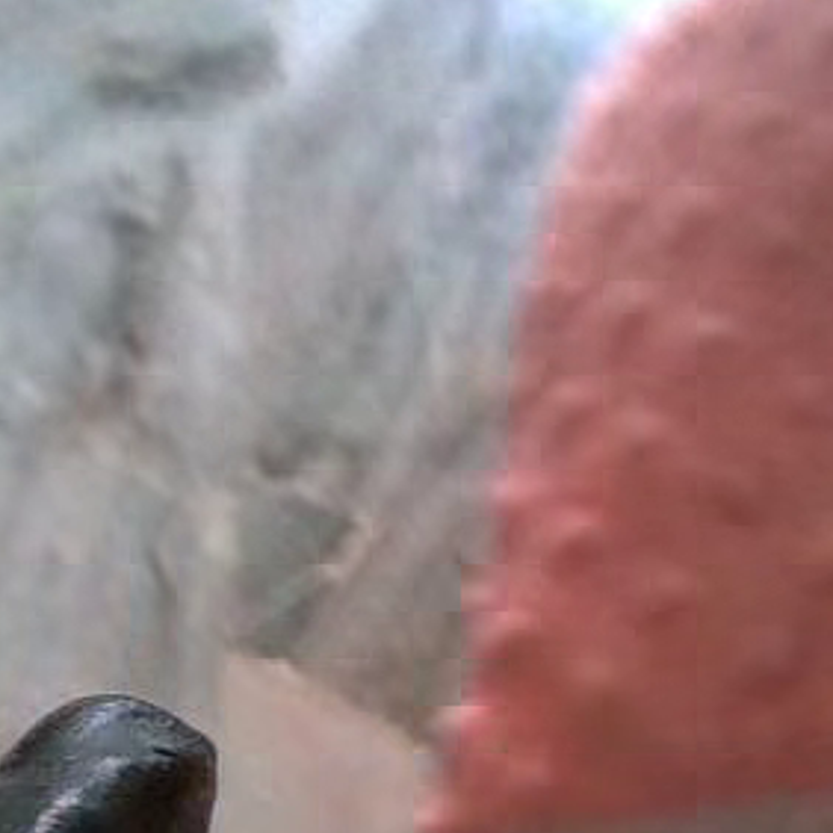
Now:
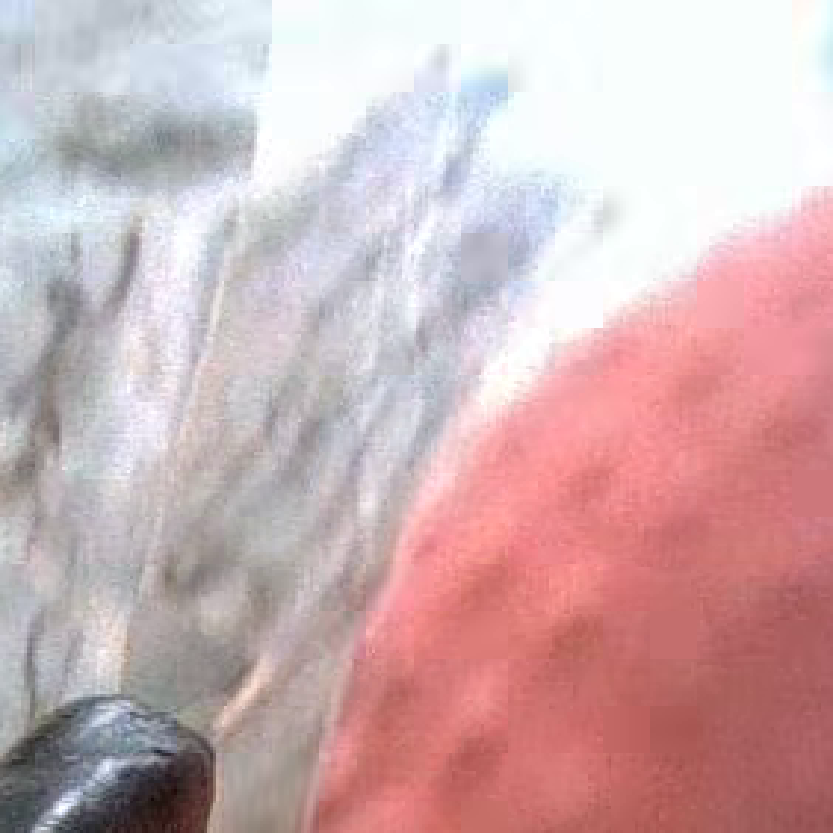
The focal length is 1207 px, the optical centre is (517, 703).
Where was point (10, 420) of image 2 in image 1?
[95, 345]
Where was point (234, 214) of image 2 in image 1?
[271, 124]
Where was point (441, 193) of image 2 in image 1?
[468, 71]
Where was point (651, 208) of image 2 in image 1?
hidden
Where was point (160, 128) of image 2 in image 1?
[186, 55]
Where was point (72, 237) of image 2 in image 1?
[121, 172]
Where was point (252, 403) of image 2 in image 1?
[317, 295]
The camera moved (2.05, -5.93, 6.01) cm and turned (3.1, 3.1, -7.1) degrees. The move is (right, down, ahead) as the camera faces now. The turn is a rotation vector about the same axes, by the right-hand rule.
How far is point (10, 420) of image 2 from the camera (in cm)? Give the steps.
In image 1: (95, 345)
Lens distortion: small
With the camera's turn undone = (95, 345) rotated by (-3.1, -3.1, 7.1) degrees = (72, 355)
Disparity in y = 355 - 420 = -65 px
Pixels from centre = 355 - 703 = -348 px
Depth = (focal length * move down - pixels from centre * move ahead) / disparity = (1207 * (-5.93) - (-348) * 6.01) / (-65) = (-7157.51 - (-2091.48)) / (-65) = -5066.03 / (-65) = 77.9 cm
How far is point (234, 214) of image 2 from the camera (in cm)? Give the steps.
In image 1: (271, 124)
Lens distortion: small
With the camera's turn undone = (271, 124) rotated by (-3.1, -3.1, 7.1) degrees = (278, 167)
Disparity in y = 167 - 214 = -47 px
Pixels from centre = 167 - 703 = -536 px
Depth = (focal length * move down - pixels from centre * move ahead) / disparity = (1207 * (-5.93) - (-536) * 6.01) / (-47) = (-7157.51 - (-3221.36)) / (-47) = -3936.15 / (-47) = 83.7 cm
